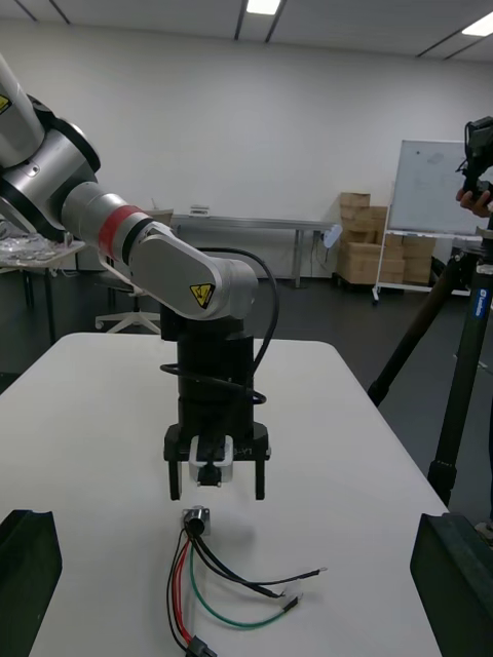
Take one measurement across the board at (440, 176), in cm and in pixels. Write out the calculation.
Physical span: about 92.4 cm
Opposite edges: (436, 231), (443, 141)
Span in pixels = sqrt((443 - 436)^2 + (231 - 141)^2) = 90 px
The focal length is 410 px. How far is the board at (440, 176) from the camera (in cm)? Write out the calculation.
Depth = focal length * physical span / span in pixels = 410 * 92.4 / 90 = 420.9 cm
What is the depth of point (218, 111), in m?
4.862
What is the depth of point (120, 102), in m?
4.801
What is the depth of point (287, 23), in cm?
424.5
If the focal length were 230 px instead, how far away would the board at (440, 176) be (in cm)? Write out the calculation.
Depth = focal length * physical span / span in pixels = 230 * 92.4 / 90 = 236.1 cm
